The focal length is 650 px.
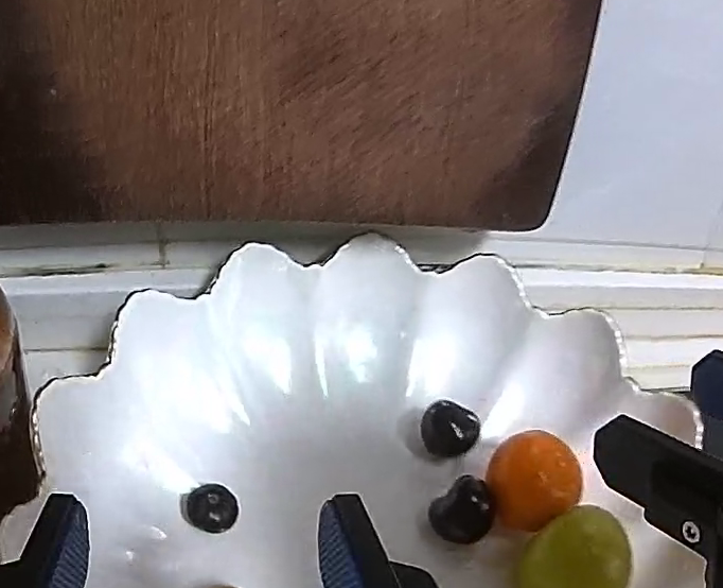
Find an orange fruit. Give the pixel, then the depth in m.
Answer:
(534,481), 0.260 m

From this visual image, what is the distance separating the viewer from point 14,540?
17.6 centimetres

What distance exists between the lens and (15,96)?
22.3 cm

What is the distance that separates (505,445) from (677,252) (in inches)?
7.90

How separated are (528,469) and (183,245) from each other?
0.199 meters

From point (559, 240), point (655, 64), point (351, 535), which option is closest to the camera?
point (351, 535)

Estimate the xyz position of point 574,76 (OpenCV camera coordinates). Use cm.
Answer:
(9.4, -9.1, 25.7)

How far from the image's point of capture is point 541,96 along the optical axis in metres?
0.261

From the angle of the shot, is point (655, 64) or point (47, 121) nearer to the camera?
point (47, 121)

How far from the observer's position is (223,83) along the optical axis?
0.239m

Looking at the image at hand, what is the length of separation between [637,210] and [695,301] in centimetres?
8.7

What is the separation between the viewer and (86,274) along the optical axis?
1.054ft

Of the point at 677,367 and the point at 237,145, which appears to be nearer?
the point at 237,145

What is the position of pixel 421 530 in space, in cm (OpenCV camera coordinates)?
(3.0, 10.2, 27.5)

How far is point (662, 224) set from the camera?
14.44 inches

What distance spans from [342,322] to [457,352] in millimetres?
61

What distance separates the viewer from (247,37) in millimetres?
229

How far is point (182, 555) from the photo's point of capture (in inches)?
9.65

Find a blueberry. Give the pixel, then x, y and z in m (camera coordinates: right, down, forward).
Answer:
(213, 507), at (-0.059, 0.088, 0.254)

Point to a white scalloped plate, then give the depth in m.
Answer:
(317, 325), 0.319 m

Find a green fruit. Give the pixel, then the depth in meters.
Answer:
(577,566), 0.227 meters
